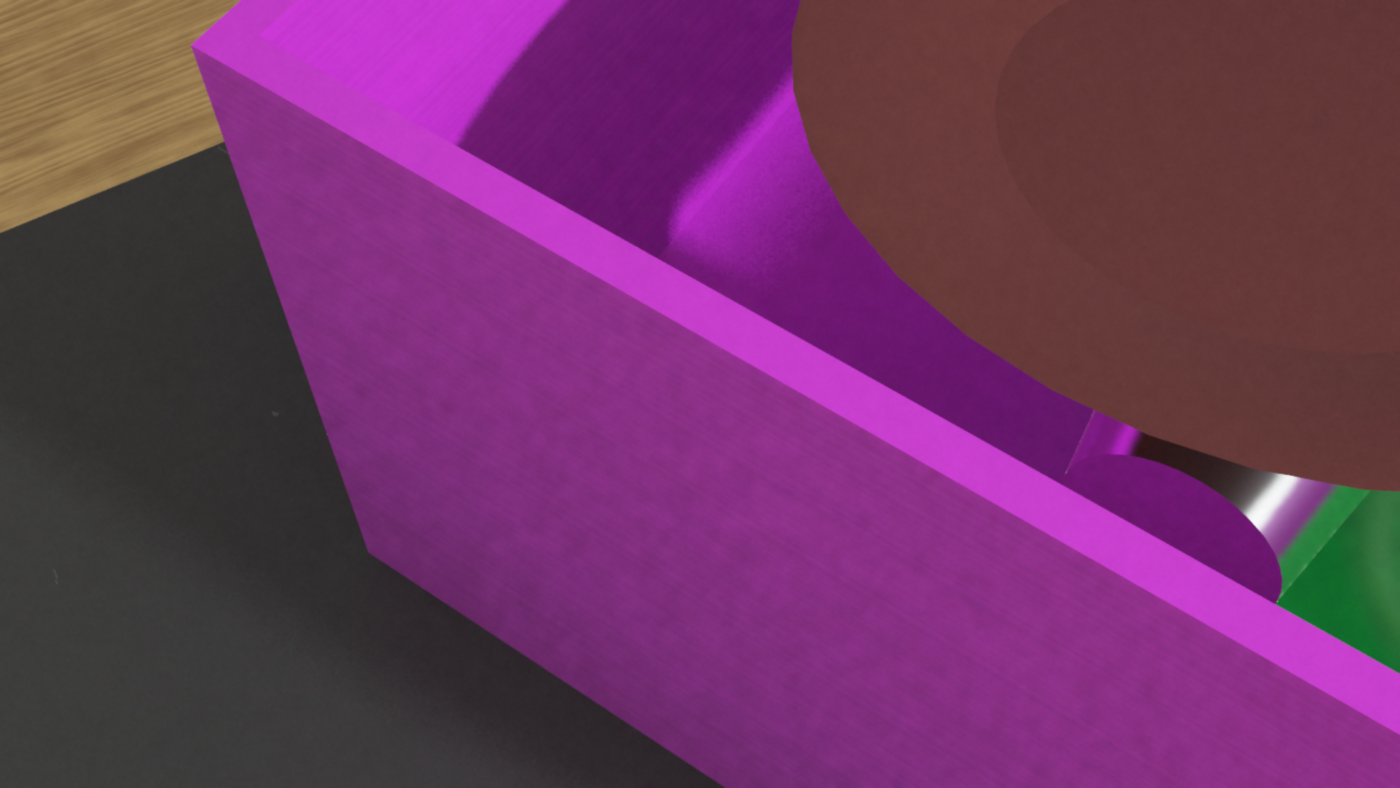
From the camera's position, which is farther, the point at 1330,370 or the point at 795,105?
the point at 795,105

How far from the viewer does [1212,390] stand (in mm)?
355

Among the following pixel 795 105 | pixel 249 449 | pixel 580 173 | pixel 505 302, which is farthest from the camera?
pixel 795 105

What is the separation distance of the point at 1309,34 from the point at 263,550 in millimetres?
327

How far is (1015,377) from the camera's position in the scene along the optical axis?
22.78 inches

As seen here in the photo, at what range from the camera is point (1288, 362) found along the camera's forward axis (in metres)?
0.370

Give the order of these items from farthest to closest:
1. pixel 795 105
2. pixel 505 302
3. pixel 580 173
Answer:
pixel 795 105 → pixel 580 173 → pixel 505 302

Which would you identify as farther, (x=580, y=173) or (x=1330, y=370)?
(x=580, y=173)

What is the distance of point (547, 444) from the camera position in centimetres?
40.6

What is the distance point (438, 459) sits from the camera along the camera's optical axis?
1.492 ft

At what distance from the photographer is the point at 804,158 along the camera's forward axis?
2.055ft

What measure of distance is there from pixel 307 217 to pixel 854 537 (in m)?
0.138

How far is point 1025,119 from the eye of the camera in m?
0.418

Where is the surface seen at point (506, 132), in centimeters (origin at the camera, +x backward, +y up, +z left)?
(-47.3, 6.7, 5.0)

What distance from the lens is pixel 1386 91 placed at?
433 millimetres

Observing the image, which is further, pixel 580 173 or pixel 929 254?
pixel 580 173

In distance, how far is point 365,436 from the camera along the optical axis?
47.5 centimetres

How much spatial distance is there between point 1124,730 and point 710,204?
312mm

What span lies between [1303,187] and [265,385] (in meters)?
0.326

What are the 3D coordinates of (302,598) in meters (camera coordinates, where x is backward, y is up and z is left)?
(-0.543, -0.060, 0.118)

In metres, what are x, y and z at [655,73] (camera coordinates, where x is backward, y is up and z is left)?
(-0.533, 0.093, 0.013)

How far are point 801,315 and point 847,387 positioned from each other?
27.2cm

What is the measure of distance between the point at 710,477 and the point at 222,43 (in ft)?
0.426
